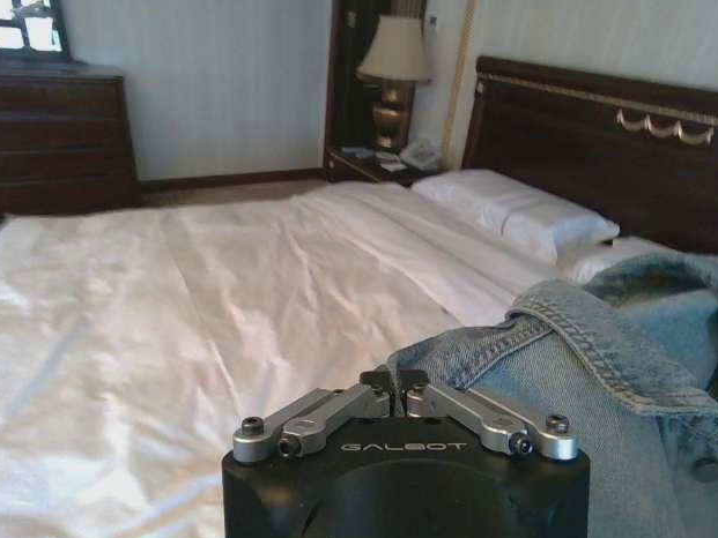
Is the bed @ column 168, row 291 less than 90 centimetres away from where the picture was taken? No.
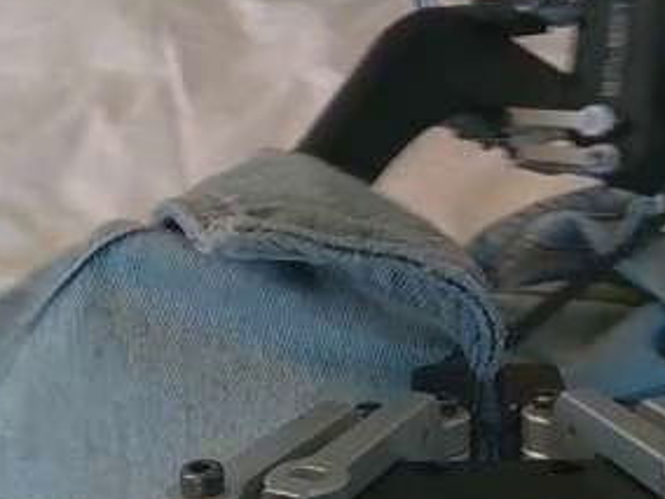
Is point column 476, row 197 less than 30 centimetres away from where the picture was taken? No.
